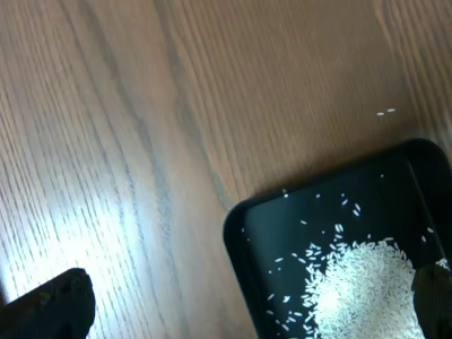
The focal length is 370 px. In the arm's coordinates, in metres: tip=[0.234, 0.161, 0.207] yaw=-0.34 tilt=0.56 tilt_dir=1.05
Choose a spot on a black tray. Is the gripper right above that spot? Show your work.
Black tray: pixel (400, 184)
Where the gripper would land: (223, 221)
Error right in the image ≈ 0.154 m
Error up in the image ≈ 0.031 m
Image right, in the arm's axes = (cos(yaw), sin(yaw)) = (cos(-0.34), sin(-0.34)) = (0.943, -0.333)
Image up, in the arm's axes = (-sin(yaw), cos(yaw)) = (0.333, 0.943)
Move = error right × image right + error up × image up = 0.154 × (0.943, -0.333) + 0.031 × (0.333, 0.943) = (0.156, -0.022) m
Target = tip + move = (0.234, 0.161) + (0.156, -0.022) = (0.390, 0.139) m
Distance to move = √(0.156² + (-0.022)²) = 0.158 m
Lined up (within 0.02 m)? 0.158 ≥ 0.02, so no
